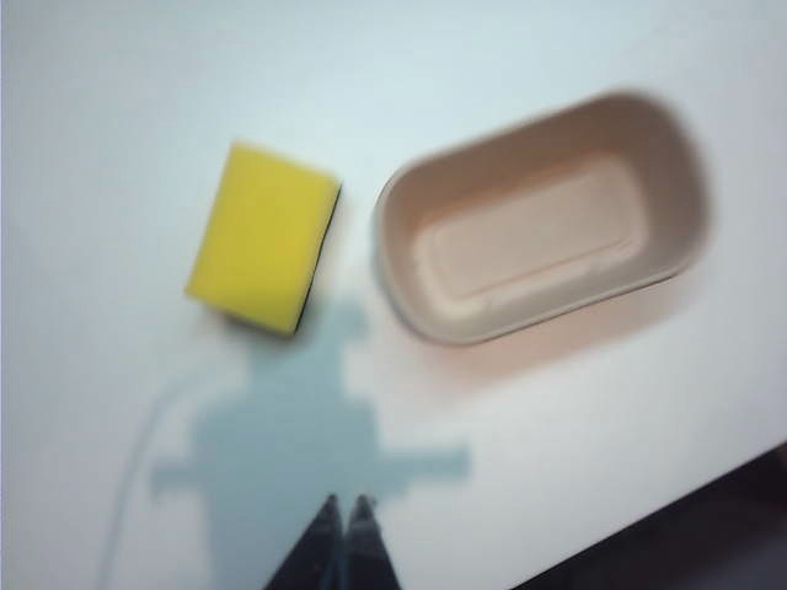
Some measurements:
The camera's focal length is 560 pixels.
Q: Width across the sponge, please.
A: Around 0.07 m
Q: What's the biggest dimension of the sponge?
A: Around 0.10 m
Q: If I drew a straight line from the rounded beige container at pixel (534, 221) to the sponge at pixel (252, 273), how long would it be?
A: Around 0.18 m
